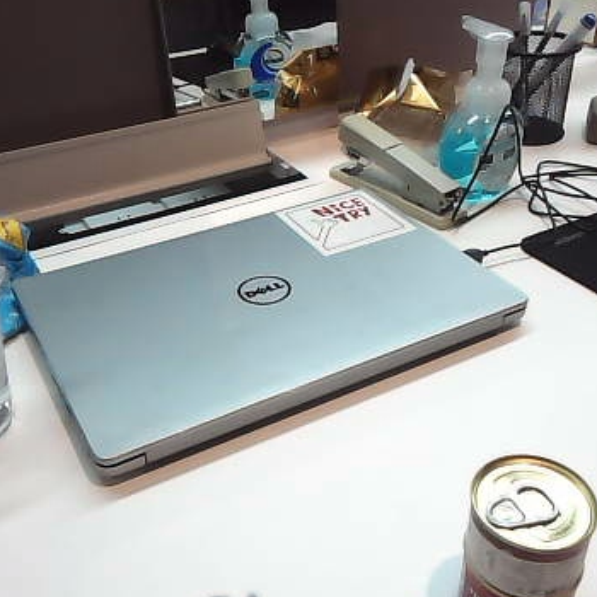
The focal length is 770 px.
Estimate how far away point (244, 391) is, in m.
0.478
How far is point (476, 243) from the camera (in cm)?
66.9
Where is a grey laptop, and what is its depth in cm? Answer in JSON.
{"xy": [183, 341], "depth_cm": 52.2}
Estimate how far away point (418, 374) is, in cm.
52.3
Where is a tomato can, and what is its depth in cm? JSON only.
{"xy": [531, 505], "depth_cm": 33.8}
